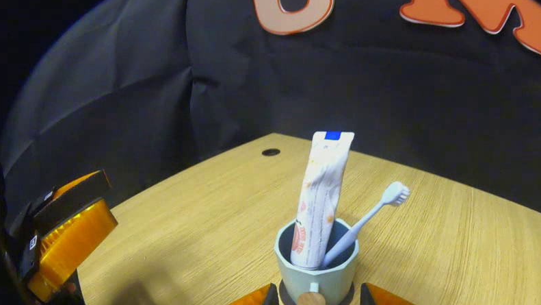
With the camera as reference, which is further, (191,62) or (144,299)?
(191,62)

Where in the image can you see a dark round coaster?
[286,304]

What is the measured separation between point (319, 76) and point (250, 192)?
29.1cm

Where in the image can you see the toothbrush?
[365,221]

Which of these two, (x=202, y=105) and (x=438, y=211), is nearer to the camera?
(x=438, y=211)

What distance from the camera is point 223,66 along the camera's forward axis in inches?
25.12

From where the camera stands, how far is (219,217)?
317mm

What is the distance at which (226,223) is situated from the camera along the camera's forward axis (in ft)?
0.990

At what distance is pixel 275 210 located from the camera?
31.5cm

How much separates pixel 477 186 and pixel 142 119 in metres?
1.033

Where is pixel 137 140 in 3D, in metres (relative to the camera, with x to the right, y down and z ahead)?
(-0.543, -0.084, 0.773)

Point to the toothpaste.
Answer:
(321,200)

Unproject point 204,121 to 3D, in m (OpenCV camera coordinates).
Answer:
(-0.232, -0.129, 0.746)

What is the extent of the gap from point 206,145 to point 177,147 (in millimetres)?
121

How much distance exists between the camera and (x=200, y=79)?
0.691 m

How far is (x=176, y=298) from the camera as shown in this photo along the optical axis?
0.188 metres

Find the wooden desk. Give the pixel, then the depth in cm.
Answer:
[478,251], 15.4 cm

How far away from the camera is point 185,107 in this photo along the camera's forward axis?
29.07 inches

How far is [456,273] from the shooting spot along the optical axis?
0.142 m

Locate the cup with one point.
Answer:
(317,275)

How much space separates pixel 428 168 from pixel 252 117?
0.494 metres
